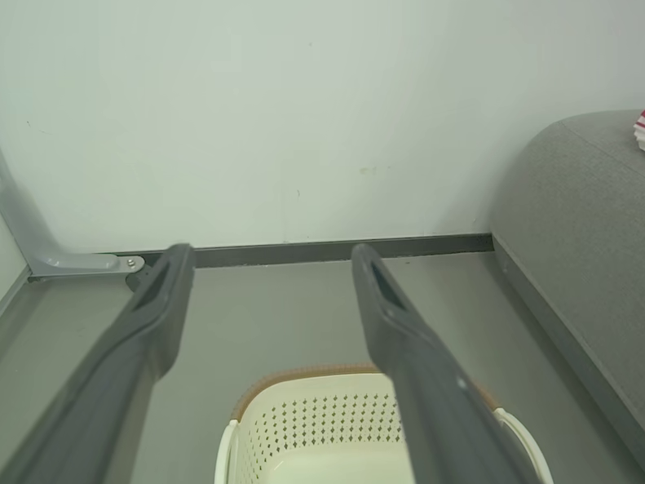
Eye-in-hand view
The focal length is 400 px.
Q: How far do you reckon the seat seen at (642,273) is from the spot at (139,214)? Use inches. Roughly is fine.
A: 30 in.
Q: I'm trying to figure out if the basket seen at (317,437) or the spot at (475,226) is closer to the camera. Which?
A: The basket seen at (317,437).
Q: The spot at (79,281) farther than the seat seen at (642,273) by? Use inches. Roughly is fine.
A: 10 in.
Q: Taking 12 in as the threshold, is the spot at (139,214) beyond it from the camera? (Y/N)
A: Y.
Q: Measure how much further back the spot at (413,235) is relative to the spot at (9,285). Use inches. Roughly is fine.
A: 10 in.
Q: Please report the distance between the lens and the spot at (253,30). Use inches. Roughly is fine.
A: 22 in.
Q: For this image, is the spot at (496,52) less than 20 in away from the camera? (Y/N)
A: N.
